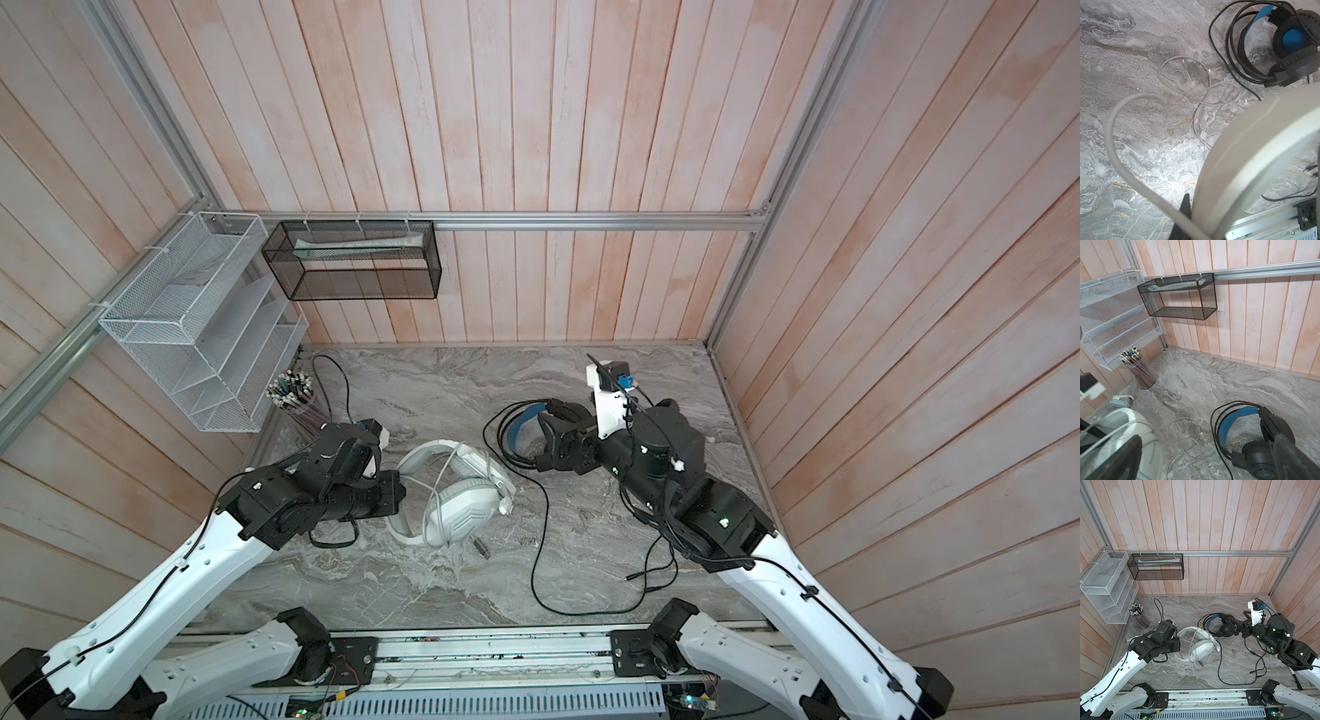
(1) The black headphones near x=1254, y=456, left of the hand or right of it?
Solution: The side of the gripper that the black headphones near x=1254, y=456 is on is the right.
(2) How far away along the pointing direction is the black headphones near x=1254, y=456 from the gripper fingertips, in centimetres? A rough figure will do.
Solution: In the pointing direction, the distance still to close between the jaws and the black headphones near x=1254, y=456 is 14 centimetres.
